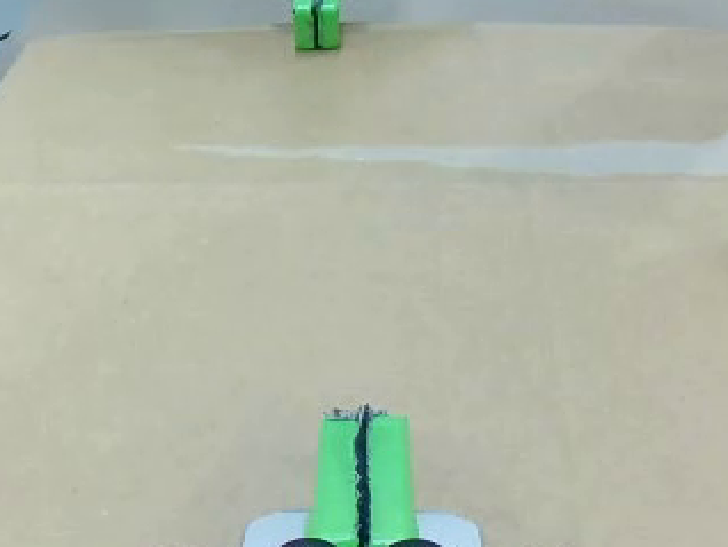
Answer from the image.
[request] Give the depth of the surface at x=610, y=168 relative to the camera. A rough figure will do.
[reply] ~24 cm
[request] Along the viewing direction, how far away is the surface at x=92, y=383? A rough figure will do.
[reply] ~18 cm
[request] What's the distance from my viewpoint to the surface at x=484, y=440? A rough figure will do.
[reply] ~17 cm
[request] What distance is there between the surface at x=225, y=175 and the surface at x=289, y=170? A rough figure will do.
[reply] ~2 cm
